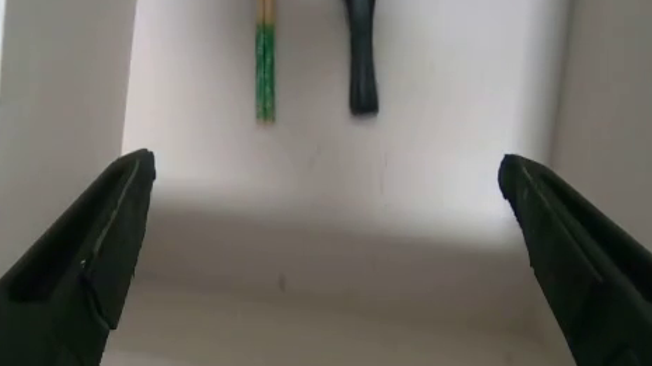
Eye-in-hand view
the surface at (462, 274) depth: 0.363 m
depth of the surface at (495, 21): 0.347 m
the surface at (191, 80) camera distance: 0.359 m
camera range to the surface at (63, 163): 0.277 m
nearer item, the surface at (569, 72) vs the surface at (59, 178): The surface at (59, 178)
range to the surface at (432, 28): 0.349 m
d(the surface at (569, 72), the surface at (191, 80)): 0.285 m
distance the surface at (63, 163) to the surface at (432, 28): 0.275 m
